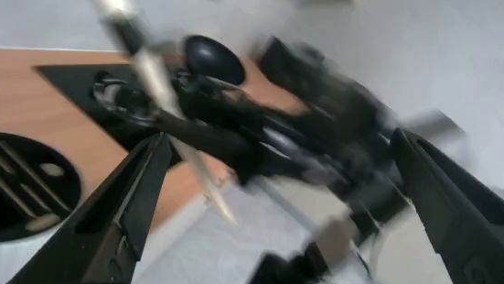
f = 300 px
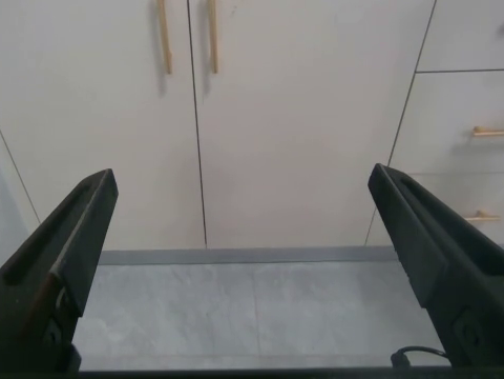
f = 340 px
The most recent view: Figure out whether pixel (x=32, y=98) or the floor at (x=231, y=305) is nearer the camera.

Pixel (x=32, y=98)

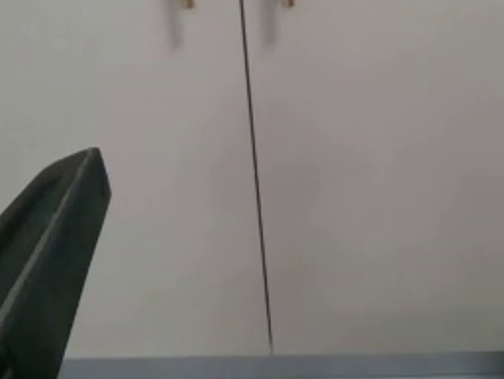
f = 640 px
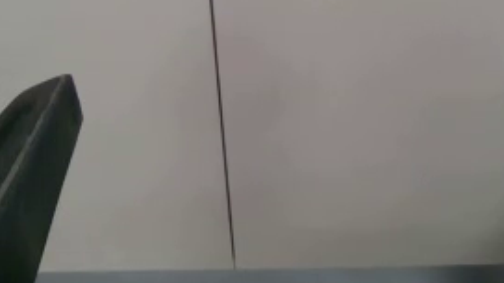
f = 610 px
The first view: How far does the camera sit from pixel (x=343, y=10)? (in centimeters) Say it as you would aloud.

One hundred eighty-six centimetres

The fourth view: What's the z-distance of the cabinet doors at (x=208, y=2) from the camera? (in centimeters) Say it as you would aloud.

Fifty-eight centimetres

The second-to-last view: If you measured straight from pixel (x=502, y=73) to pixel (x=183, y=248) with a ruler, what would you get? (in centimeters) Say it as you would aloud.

Thirty-eight centimetres

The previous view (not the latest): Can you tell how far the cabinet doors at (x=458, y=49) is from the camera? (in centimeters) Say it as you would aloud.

Fifty-six centimetres

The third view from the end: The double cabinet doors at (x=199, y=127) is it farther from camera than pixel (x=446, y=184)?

No

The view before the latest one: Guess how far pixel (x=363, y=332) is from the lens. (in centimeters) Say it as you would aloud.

Eighty centimetres

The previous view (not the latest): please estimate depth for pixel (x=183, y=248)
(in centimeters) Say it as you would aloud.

Seventy-two centimetres

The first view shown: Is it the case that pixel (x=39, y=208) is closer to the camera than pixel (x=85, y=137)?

Yes

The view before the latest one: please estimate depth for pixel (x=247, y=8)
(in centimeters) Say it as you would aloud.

Fifty-five centimetres

